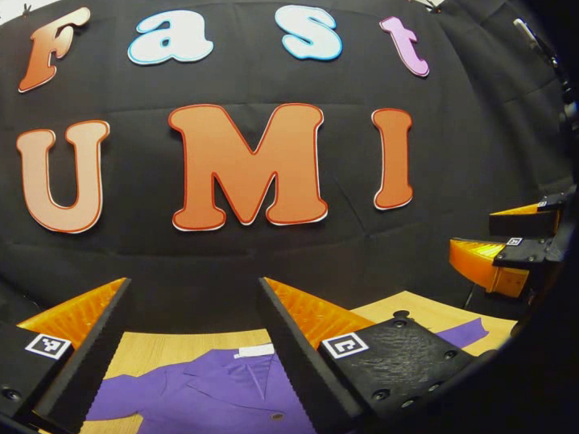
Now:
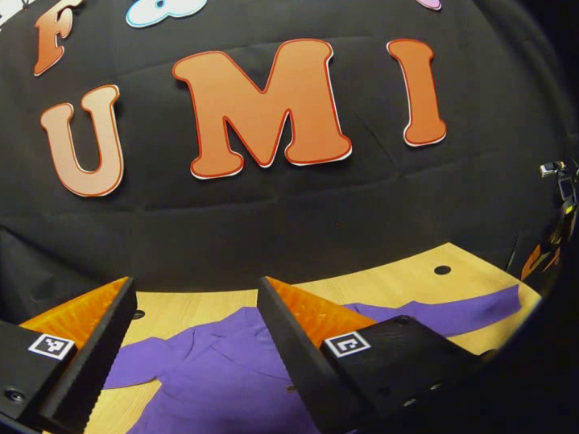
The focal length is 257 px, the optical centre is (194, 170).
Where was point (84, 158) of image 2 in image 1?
[59, 191]
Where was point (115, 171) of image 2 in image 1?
[92, 211]
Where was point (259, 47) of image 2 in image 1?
[256, 106]
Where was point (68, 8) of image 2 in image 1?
[69, 26]
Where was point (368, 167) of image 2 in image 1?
[339, 227]
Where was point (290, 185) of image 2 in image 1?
[266, 242]
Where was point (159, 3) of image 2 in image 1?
[165, 42]
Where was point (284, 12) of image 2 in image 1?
[284, 72]
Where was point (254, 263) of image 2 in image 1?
[221, 315]
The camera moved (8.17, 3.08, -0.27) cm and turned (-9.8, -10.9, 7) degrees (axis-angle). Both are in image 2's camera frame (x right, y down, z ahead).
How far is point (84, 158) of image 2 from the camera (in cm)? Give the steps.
Same point in image 1: (59, 191)
Lens distortion: too large to triangulate
Estimated depth ≈ 72.4 cm
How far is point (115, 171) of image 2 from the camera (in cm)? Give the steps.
Same point in image 1: (92, 211)
Lens distortion: too large to triangulate
Estimated depth ≈ 70.0 cm
